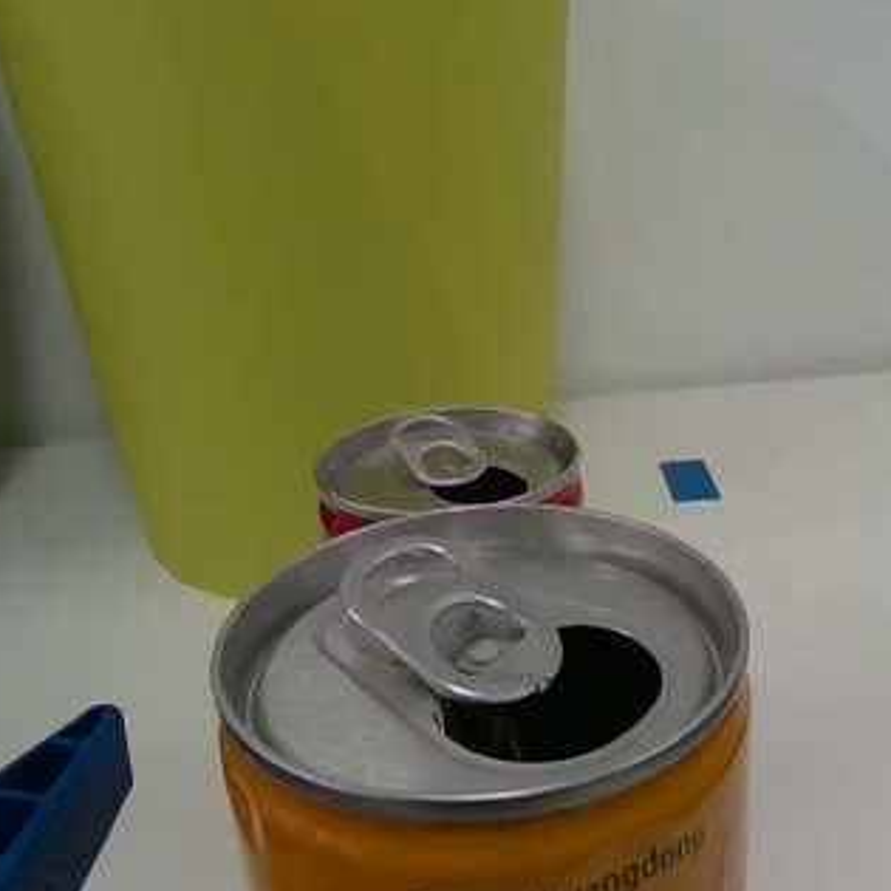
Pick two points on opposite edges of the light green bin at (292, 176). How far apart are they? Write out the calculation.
True size ≈ 17.0 cm
Edge pixels: (58, 248), (564, 102)
Apparent size = √((564 − 58)² + (248 − 102)²) = 527 px
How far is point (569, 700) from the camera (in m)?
0.104
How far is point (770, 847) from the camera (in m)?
0.259
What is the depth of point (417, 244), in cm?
33.5
